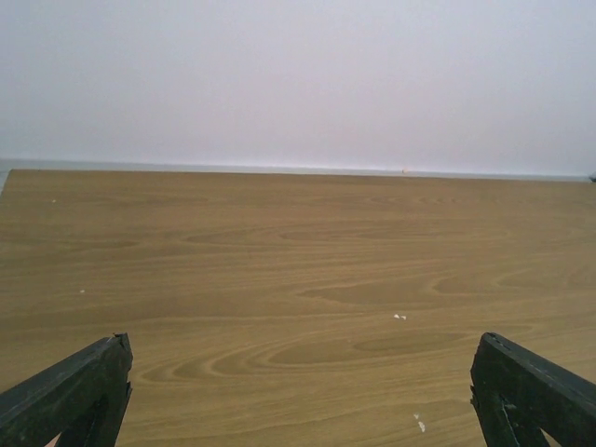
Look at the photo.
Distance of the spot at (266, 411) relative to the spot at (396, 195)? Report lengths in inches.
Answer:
15.8
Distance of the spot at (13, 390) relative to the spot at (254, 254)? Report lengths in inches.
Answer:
15.8
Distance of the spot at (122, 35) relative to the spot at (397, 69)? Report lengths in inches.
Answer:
13.7
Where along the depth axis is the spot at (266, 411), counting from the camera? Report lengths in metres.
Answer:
0.347
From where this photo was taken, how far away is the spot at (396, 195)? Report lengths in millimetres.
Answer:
611
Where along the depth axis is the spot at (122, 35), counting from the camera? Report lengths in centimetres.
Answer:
39.7
